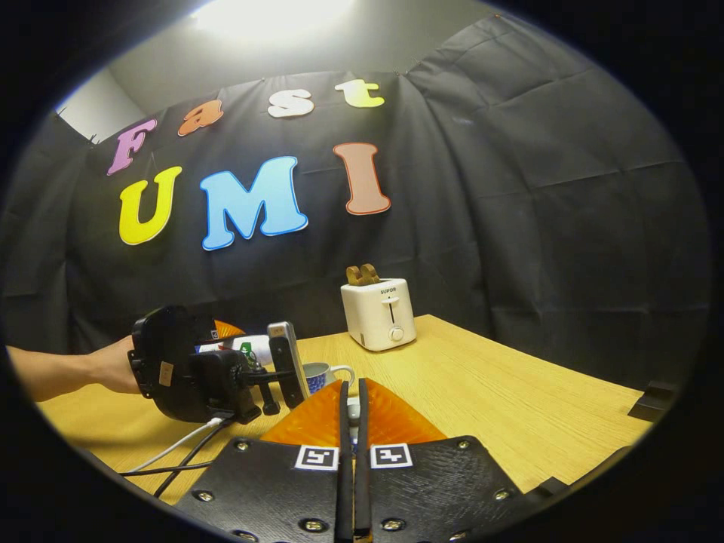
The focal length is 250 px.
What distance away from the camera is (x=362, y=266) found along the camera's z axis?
607mm

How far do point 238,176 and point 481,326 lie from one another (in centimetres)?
97.2

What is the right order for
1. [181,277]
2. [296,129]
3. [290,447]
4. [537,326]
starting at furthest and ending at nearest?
[296,129] → [181,277] → [537,326] → [290,447]

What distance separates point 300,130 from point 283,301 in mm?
741

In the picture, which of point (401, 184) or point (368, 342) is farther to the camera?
point (401, 184)

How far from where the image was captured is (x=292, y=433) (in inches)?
2.93

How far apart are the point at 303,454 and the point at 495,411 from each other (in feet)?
0.767

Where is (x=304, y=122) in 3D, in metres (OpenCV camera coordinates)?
(-0.219, -0.687, 0.779)

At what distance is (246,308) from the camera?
2.267 feet

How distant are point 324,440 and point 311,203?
0.767m

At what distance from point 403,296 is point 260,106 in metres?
1.056

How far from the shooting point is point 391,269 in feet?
2.585

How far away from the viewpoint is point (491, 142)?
566mm

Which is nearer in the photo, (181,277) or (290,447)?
(290,447)

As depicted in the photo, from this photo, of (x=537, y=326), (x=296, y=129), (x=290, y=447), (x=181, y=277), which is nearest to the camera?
(x=290, y=447)

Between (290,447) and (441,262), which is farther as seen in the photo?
(441,262)

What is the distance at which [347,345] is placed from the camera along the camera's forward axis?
0.590m

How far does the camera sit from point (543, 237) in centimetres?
47.6

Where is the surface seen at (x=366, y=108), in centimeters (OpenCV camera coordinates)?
(3.4, -82.1, 84.2)

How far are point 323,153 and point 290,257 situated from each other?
45.3 cm

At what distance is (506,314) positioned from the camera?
22.55 inches

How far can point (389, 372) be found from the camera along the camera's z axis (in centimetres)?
37.6

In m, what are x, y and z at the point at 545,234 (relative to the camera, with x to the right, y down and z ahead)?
(0.464, -0.109, 0.470)
